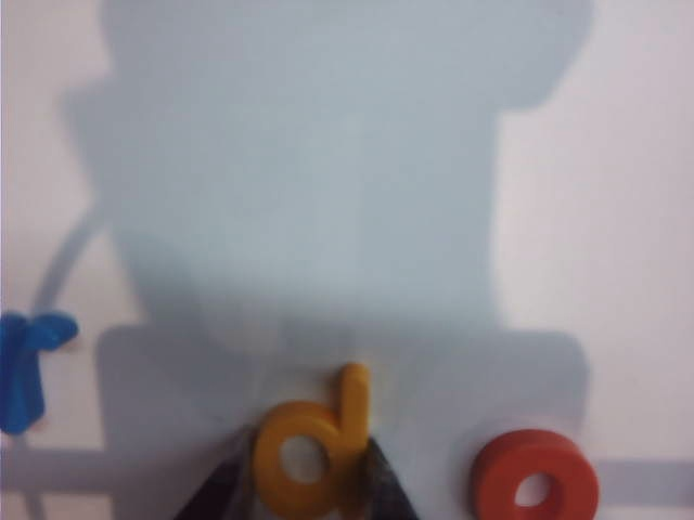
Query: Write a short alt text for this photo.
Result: Colourful plastic letter shapes lie on a white surface beneath the shadow of a robot gripper.
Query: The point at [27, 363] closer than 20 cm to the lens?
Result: yes
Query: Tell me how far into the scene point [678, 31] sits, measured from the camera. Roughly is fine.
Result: 8 cm
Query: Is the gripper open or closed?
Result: Hard to tell, as its fingers are barely in view.
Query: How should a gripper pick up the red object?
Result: Close the fingers gently on opposite sides of its round outer edge, then lift it straight up.
